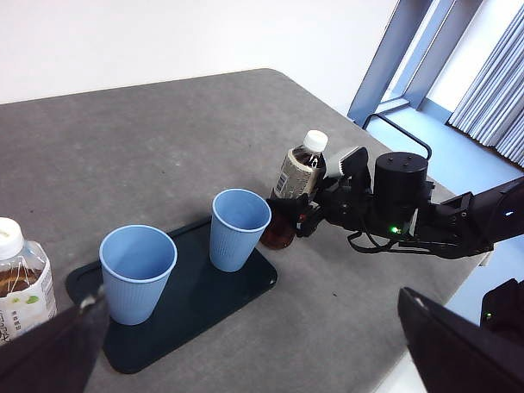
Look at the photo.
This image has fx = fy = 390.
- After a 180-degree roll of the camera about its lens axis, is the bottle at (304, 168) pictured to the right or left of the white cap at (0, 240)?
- left
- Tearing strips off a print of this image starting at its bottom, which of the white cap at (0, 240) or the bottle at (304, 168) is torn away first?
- the white cap
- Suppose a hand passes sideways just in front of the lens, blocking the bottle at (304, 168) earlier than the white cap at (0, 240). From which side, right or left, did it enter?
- right
